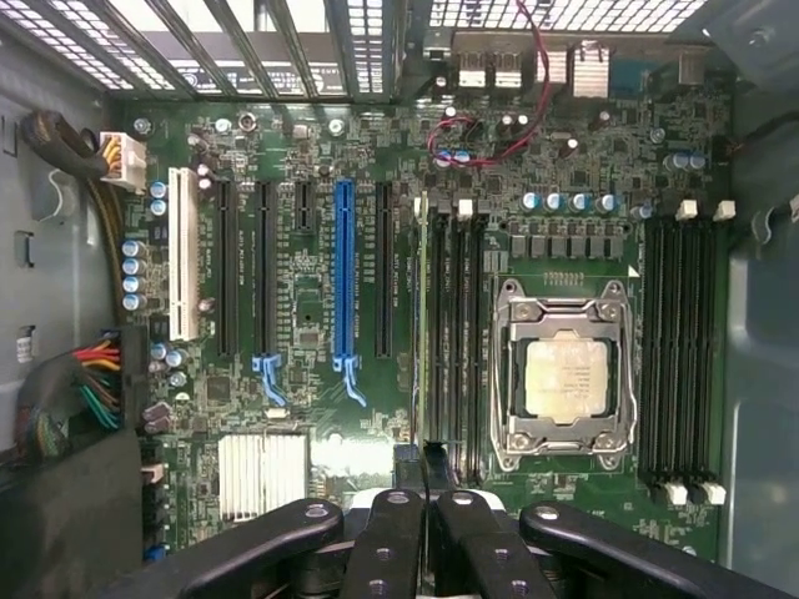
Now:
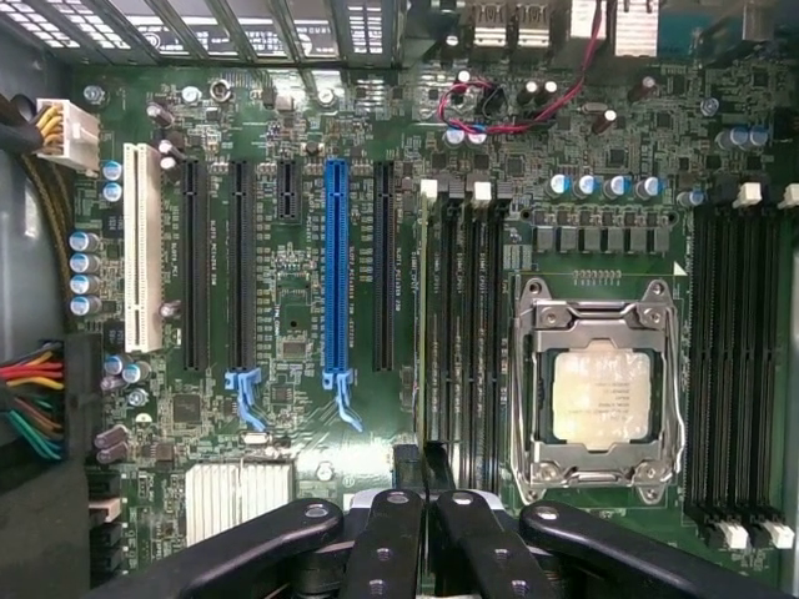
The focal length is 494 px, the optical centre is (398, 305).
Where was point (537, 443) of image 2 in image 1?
[512, 417]
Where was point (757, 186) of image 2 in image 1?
[693, 203]
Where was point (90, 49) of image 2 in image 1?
[141, 90]
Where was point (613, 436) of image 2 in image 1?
[576, 411]
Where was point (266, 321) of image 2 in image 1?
[285, 315]
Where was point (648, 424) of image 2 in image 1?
[606, 402]
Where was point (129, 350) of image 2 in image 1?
[173, 338]
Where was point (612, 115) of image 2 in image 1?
[573, 143]
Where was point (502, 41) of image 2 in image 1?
[482, 83]
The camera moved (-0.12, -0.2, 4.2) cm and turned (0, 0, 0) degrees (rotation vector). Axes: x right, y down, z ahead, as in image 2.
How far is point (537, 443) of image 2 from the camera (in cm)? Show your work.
In image 1: (512, 417)
Lens distortion: small
Corrected for the turn = (512, 417) rotated by (0, 0, 0) degrees = (512, 417)
Disparity in y = 417 - 443 = -26 px
Pixels from centre = 417 - 305 = 112 px
Depth = (focal length × move down - pixels from centre × move ahead) / disparity = (494 × (-0.2) - 112 × 4.2) / (-26) = (-98.8 - 470.4) / (-26) = -569.2 / (-26) = 21.9 cm
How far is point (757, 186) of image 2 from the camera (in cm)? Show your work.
In image 1: (693, 203)
Lens distortion: small
Corrected for the turn = (693, 203) rotated by (0, 0, 0) degrees = (693, 203)
Disparity in x = 693 - 757 = -64 px
Pixels from centre = 693 - 398 = 295 px
Depth = (focal length × move right - pixels from centre × move ahead) / disparity = (494 × (-0.12) - 295 × 4.2) / (-64) = (-59.28 - 1239) / (-64) = -1298.28 / (-64) = 20.3 cm
